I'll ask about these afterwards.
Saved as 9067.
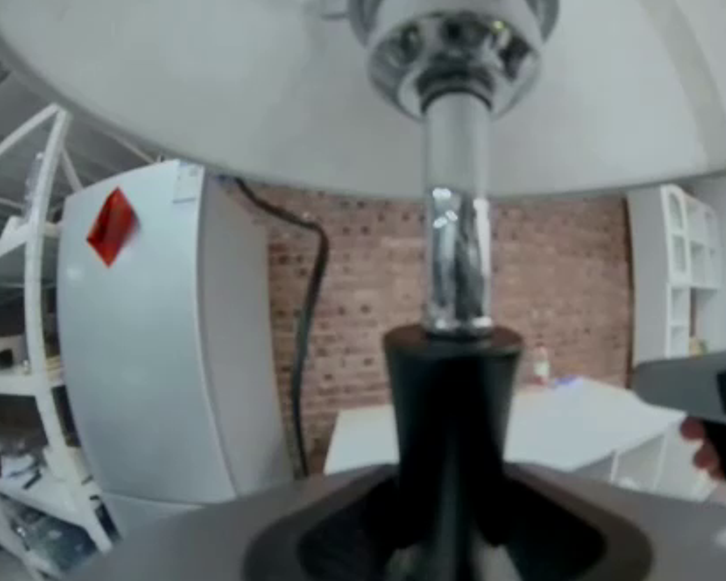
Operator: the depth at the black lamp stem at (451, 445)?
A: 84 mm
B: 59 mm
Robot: B
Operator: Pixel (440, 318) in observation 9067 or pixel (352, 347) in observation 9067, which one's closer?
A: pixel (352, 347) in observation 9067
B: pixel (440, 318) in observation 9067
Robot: B
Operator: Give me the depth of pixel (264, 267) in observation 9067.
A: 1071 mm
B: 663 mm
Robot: A
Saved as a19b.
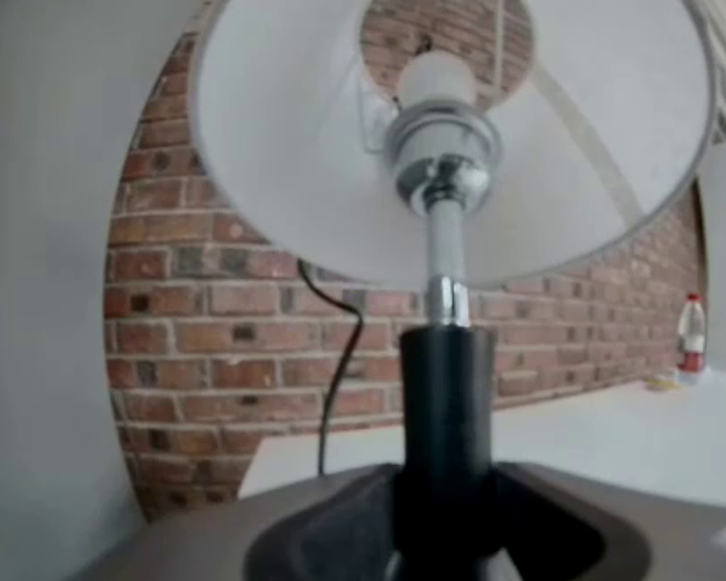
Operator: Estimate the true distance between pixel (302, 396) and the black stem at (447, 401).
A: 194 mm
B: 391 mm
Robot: B
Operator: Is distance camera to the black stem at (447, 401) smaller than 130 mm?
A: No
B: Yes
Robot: B
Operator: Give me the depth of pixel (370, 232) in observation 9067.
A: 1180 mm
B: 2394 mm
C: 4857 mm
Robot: A
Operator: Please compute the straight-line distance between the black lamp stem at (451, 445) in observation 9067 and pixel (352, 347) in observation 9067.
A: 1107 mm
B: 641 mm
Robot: A
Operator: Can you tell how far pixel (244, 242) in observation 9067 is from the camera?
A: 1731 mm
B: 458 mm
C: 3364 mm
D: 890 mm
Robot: D
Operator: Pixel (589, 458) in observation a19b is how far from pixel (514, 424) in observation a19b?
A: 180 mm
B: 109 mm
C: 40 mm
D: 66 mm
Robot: B
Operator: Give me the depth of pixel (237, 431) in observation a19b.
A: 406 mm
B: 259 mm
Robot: A
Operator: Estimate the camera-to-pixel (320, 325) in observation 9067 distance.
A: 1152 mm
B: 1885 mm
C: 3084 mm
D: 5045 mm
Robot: A
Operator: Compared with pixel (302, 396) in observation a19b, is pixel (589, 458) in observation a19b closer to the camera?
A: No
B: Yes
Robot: B
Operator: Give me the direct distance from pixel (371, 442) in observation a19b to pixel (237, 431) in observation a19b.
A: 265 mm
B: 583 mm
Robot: A
